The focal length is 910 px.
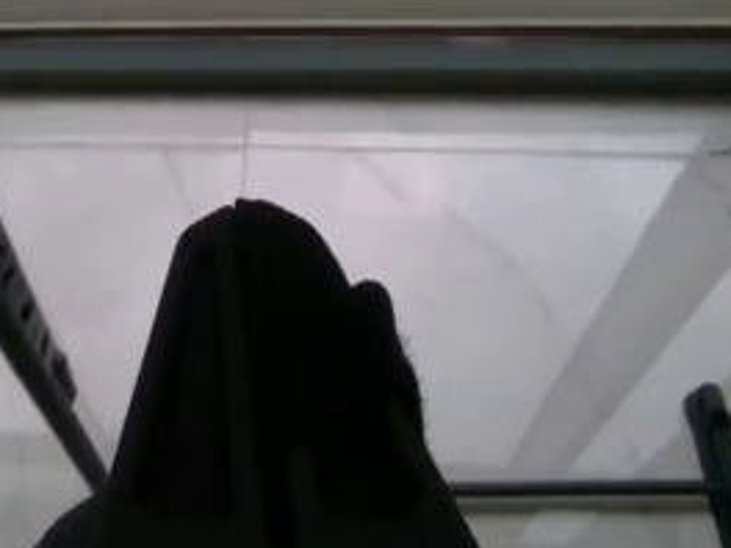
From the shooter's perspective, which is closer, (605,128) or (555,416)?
(555,416)

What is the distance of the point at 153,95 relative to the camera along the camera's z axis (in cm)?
139.9

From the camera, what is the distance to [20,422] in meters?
1.132

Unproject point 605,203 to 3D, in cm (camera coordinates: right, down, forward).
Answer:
(32.4, -10.0, 138.8)

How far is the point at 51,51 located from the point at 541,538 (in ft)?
3.236

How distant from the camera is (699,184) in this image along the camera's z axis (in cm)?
141.8

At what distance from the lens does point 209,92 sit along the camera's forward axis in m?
1.409

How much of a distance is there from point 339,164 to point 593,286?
389mm

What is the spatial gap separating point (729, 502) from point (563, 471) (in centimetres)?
18.0

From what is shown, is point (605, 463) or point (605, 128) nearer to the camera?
point (605, 463)

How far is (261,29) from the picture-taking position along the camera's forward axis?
4.642 feet

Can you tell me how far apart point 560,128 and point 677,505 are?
0.556 m

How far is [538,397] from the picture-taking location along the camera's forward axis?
124.1cm

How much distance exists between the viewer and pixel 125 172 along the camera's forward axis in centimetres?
133.0

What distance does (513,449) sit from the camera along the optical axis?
1203 millimetres

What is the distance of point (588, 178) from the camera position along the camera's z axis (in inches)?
55.33

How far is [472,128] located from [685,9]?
351 millimetres

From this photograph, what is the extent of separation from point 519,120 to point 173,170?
0.525 meters

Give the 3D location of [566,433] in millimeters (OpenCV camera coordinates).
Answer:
(239, 199, 1221)

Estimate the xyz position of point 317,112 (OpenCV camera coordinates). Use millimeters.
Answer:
(-81, -250, 1414)
